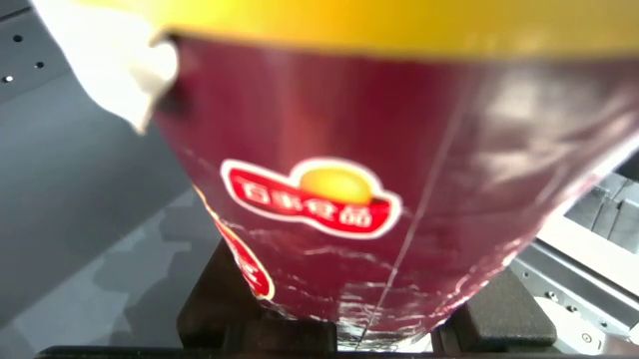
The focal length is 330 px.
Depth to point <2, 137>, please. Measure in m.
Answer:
approx. 0.233 m
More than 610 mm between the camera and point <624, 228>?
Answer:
no
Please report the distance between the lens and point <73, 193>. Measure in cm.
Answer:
approx. 22.4 cm
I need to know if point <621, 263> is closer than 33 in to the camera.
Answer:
yes
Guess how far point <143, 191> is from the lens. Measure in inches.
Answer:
approx. 9.2 in
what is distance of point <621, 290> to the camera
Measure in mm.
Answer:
approx. 349 mm
